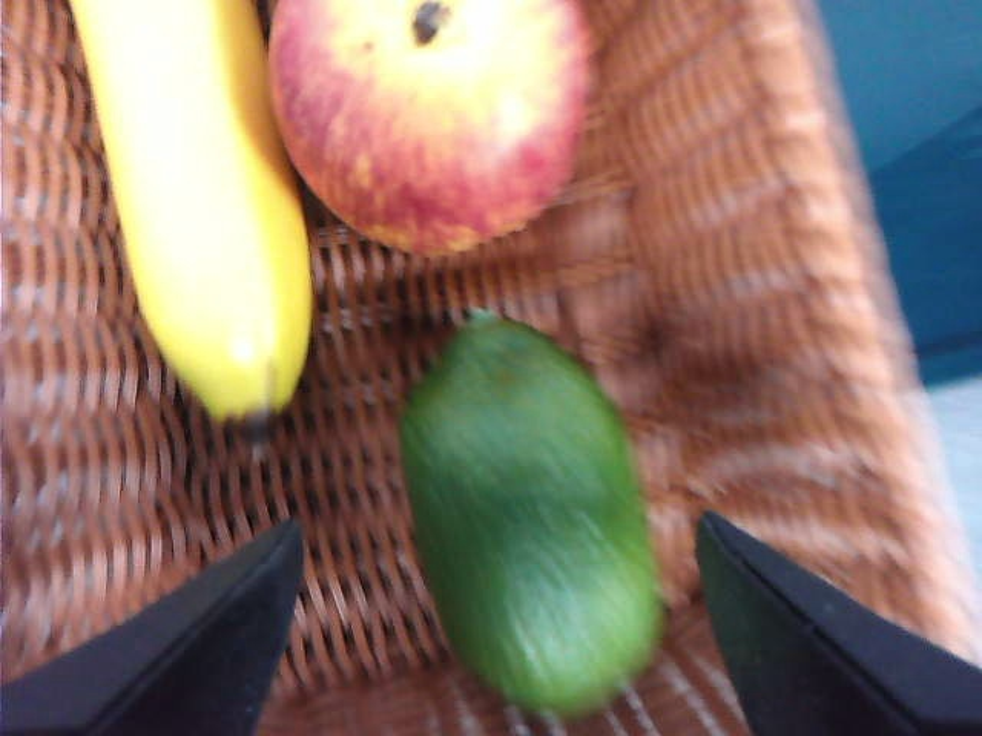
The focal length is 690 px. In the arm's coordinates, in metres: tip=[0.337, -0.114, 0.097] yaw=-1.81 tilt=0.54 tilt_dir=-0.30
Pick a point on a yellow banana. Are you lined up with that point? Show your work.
Yellow banana: at (201, 200)
Where the gripper would land: (505, 532)
Offset right in the image ≈ -0.065 m
Offset up in the image ≈ 0.071 m
Image right, in the arm's axes = (cos(yaw), sin(yaw)) = (cos(-1.81), sin(-1.81)) = (-0.237, -0.972)
Image up, in the arm's axes = (-sin(yaw), cos(yaw)) = (0.972, -0.237)
Move = offset right × image right + offset up × image up = -0.065 × (-0.237, -0.972) + 0.071 × (0.972, -0.237) = (0.084, 0.046) m
Target = tip + move = (0.337, -0.114) + (0.084, 0.046) = (0.421, -0.068) m
Distance to move = √(0.084² + 0.046²) = 0.096 m
Lined up (within 0.02 m)? 0.096 ≥ 0.02, so no
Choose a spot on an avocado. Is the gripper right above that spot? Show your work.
Avocado: at (530, 512)
Where the gripper would land: (505, 532)
Offset right in the image ≈ 0.005 m
Offset up in the image ≈ 0.003 m
Image right, in the arm's axes = (cos(yaw), sin(yaw)) = (cos(-1.81), sin(-1.81)) = (-0.237, -0.972)
Image up, in the arm's axes = (-sin(yaw), cos(yaw)) = (0.972, -0.237)
Move = offset right × image right + offset up × image up = 0.005 × (-0.237, -0.972) + 0.003 × (0.972, -0.237) = (0.002, -0.006) m
Target = tip + move = (0.337, -0.114) + (0.002, -0.006) = (0.339, -0.120) m
Distance to move = √(0.002² + (-0.006)²) = 0.006 m
Lined up (within 0.02 m)? 0.006 < 0.02, so yes
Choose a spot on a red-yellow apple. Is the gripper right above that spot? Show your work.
Red-yellow apple: at (428, 115)
Where the gripper would land: (505, 532)
Offset right in the image ≈ -0.014 m
Offset up in the image ≈ 0.080 m
Image right, in the arm's axes = (cos(yaw), sin(yaw)) = (cos(-1.81), sin(-1.81)) = (-0.237, -0.972)
Image up, in the arm's axes = (-sin(yaw), cos(yaw)) = (0.972, -0.237)
Move = offset right × image right + offset up × image up = -0.014 × (-0.237, -0.972) + 0.080 × (0.972, -0.237) = (0.081, -0.005) m
Target = tip + move = (0.337, -0.114) + (0.081, -0.005) = (0.418, -0.119) m
Distance to move = √(0.081² + (-0.005)²) = 0.081 m
Lined up (within 0.02 m)? 0.081 ≥ 0.02, so no
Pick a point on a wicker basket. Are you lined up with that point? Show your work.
Wicker basket: at (738, 307)
Where the gripper would land: (505, 532)
Offset right in the image ≈ 0.058 m
Offset up in the image ≈ 0.051 m
Image right, in the arm's axes = (cos(yaw), sin(yaw)) = (cos(-1.81), sin(-1.81)) = (-0.237, -0.972)
Image up, in the arm's axes = (-sin(yaw), cos(yaw)) = (0.972, -0.237)
Move = offset right × image right + offset up × image up = 0.058 × (-0.237, -0.972) + 0.051 × (0.972, -0.237) = (0.036, -0.068) m
Target = tip + move = (0.337, -0.114) + (0.036, -0.068) = (0.373, -0.182) m
Distance to move = √(0.036² + (-0.068)²) = 0.077 m
Lined up (within 0.02 m)? 0.077 ≥ 0.02, so no
